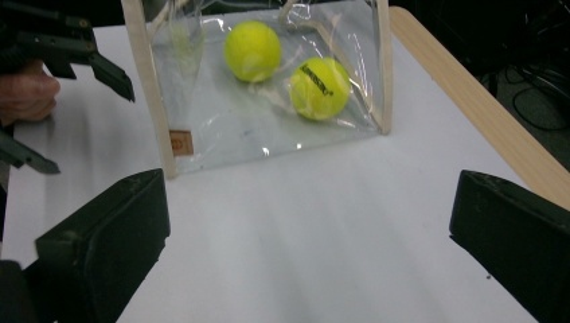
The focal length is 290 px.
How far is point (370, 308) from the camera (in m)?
0.239
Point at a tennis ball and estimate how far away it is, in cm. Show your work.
Position in the image: (252, 46)
Endpoints: (252, 20), (252, 81)
Size in pixels = 81 - 20 = 61 px
Real size ≈ 6.9 cm
Depth = focal length · real size / size in pixels = 290 · 6.9 / 61 = 32.8 cm
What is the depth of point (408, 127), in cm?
35.2
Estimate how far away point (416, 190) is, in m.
0.305
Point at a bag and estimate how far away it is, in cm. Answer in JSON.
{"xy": [266, 72], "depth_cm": 35.1}
